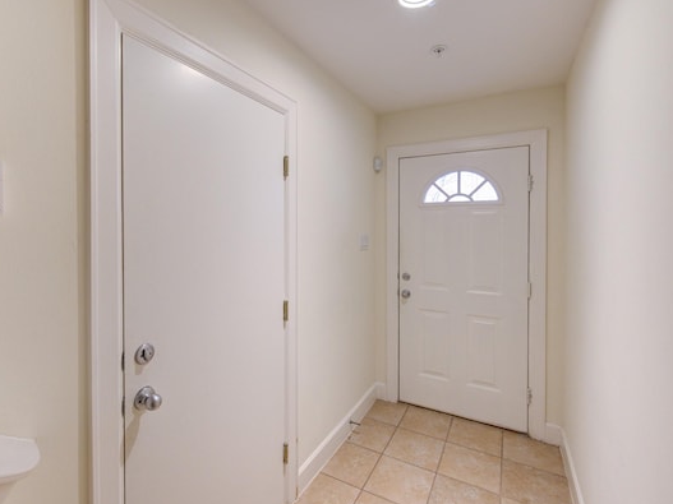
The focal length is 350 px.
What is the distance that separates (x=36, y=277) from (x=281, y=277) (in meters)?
0.99

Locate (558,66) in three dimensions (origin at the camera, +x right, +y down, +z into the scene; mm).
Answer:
(1264, -1061, 2119)

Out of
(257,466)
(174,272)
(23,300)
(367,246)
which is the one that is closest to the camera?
(23,300)

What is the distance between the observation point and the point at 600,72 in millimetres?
1458

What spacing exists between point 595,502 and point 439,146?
2158 mm

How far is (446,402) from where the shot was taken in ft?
8.85

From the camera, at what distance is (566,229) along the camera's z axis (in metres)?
2.25

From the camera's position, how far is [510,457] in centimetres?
221

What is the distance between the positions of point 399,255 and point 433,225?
1.15ft

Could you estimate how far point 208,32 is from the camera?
127 cm

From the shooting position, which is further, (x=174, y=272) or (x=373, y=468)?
(x=373, y=468)

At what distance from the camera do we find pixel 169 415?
112 cm

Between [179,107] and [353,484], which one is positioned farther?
[353,484]

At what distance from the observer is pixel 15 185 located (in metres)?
0.76

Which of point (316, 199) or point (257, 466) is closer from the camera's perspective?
point (257, 466)

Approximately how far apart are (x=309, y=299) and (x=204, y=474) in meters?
0.93

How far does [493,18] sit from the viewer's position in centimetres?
165

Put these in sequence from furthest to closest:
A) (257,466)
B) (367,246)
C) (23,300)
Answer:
(367,246)
(257,466)
(23,300)

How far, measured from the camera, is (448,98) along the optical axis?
8.37ft

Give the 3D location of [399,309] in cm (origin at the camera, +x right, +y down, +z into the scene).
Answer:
(49, 46, 283)

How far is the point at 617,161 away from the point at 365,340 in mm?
1898

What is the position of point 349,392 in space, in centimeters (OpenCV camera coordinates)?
(8, 98, 242)

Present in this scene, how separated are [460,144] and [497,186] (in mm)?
398
